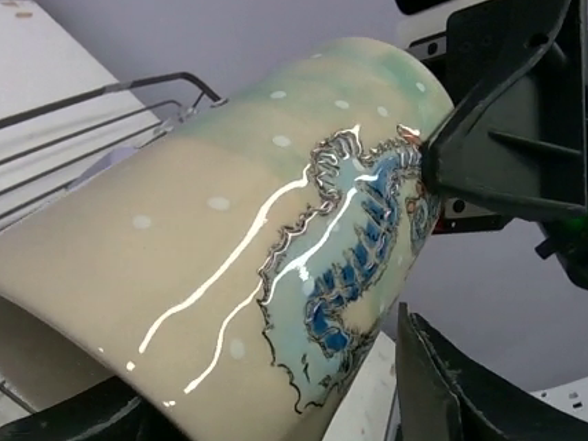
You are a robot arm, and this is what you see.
What's the camera's distance to the spot at pixel column 24, row 232?
Answer:
about 4.3 inches
What's the distance to the spot at pixel column 536, row 288 from the camera position?
Answer:
about 29.3 inches
Which has more distance from the camera: the spot at pixel column 263, row 177 or the spot at pixel column 33, row 188?
Answer:
the spot at pixel column 33, row 188
Compared with the spot at pixel column 362, row 381, is the spot at pixel column 278, row 347 closer to the camera? (Y/N)
Answer:
Y
How far is the spot at pixel column 29, row 167 from me, looking through this camera?
Answer:
about 21.3 inches
If you stretched a string from the spot at pixel column 278, row 347 straight to the spot at pixel column 362, row 381, how long would it be?
Answer:
about 23.2 inches
need distance the spot at pixel column 33, row 188 to the spot at pixel column 24, row 232
Answer:
about 18.1 inches
